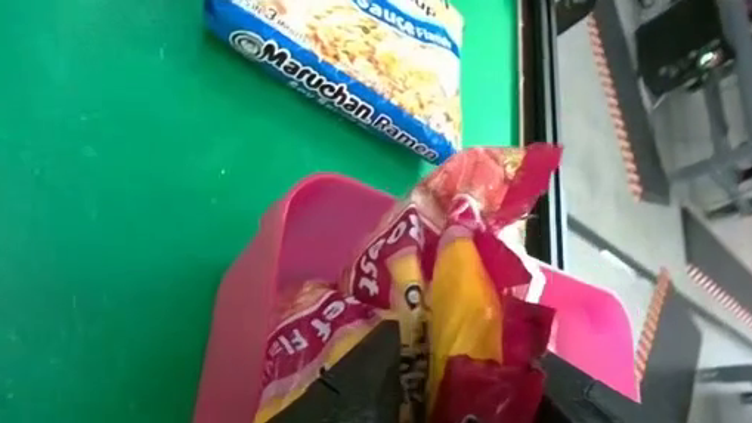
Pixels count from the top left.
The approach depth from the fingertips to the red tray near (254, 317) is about 2.0 cm.
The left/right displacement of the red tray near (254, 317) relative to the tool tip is 5.1 cm left.
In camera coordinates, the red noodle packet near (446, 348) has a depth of 8.4 cm.
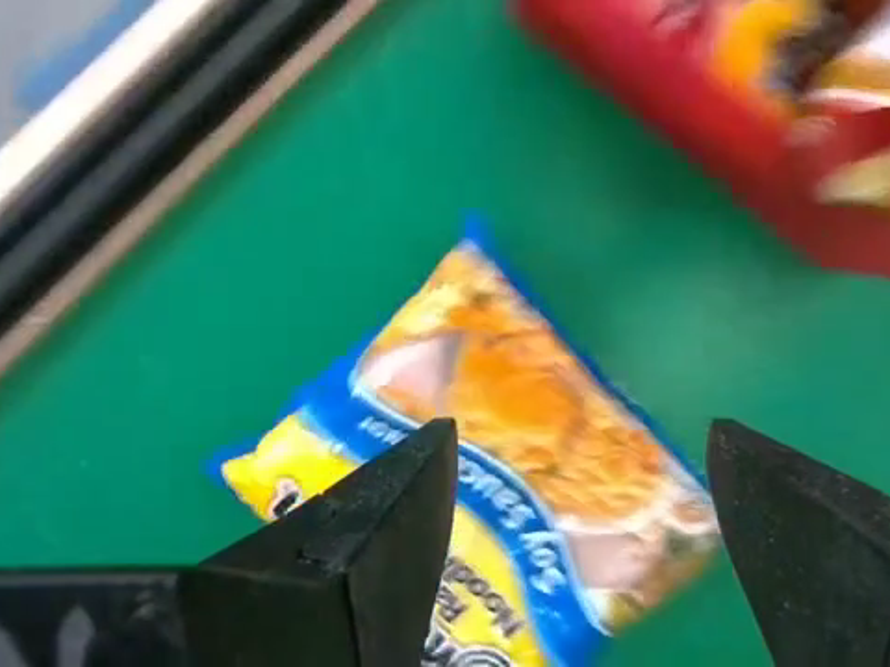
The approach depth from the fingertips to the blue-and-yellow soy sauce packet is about 6.3 cm.
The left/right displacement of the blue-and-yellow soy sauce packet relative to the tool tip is 2.2 cm left.
